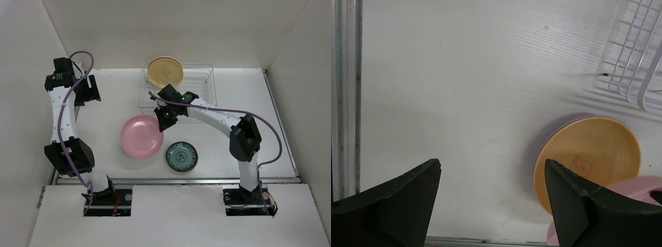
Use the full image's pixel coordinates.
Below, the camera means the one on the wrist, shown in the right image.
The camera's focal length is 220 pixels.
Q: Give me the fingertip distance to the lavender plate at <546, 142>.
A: 226 millimeters
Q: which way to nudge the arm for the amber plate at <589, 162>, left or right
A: Right
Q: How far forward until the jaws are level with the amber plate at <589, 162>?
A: 140 millimeters
